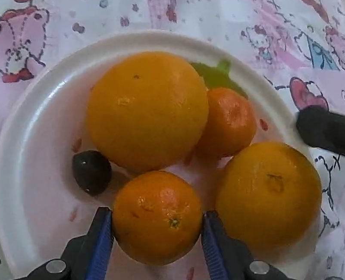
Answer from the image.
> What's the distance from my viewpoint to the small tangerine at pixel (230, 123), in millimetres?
approximately 147 mm
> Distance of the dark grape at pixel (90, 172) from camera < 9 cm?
no
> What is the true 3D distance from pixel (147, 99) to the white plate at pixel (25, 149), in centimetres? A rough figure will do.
approximately 7 cm
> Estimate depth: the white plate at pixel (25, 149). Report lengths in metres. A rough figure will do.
approximately 0.12 m
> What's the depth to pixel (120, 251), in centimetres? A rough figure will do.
approximately 13 cm
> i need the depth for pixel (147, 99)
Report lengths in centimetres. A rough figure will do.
approximately 12 cm
